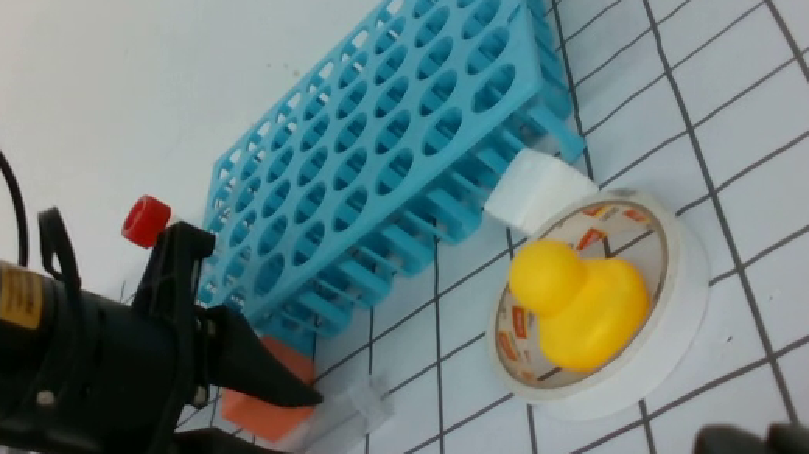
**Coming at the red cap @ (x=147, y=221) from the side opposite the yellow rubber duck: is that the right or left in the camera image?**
left

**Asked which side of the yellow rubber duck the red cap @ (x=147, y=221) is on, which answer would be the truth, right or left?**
left

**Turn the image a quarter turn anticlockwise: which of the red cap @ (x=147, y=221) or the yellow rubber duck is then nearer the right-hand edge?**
the yellow rubber duck

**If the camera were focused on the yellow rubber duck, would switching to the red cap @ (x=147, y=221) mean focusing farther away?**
yes

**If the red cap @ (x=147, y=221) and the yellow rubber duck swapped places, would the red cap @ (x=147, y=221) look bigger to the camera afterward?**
yes

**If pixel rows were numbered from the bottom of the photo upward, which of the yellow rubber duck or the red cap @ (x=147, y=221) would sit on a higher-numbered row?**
the red cap

